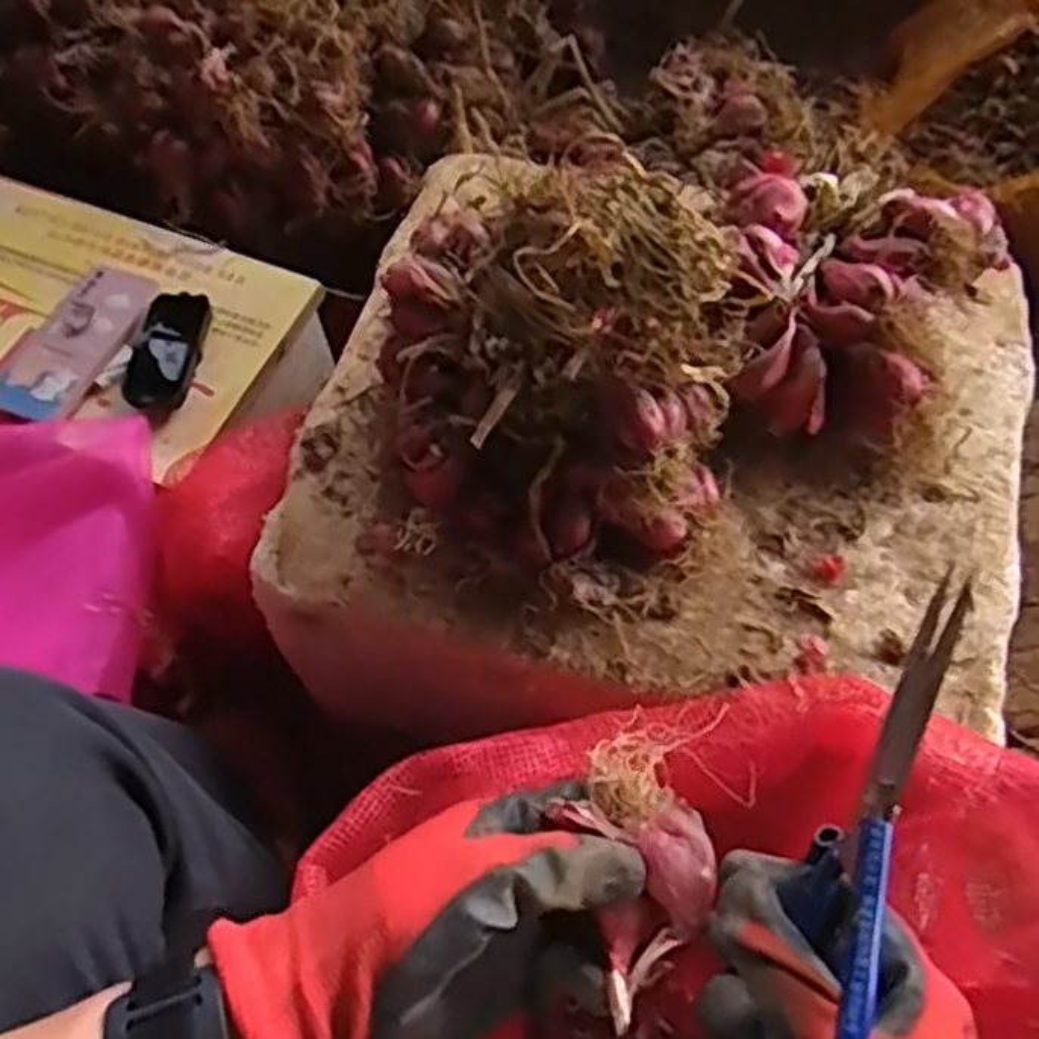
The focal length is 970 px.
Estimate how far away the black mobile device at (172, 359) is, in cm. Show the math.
Edge pixels: (201, 293), (152, 425)
Real size ≈ 11.7 cm
Size in pixels = √((201 - 152)² + (425 - 293)²) = 141 px
Distance from the camera = focal length · real size / size in pixels = 970 · 11.7 / 141 = 80.5 cm
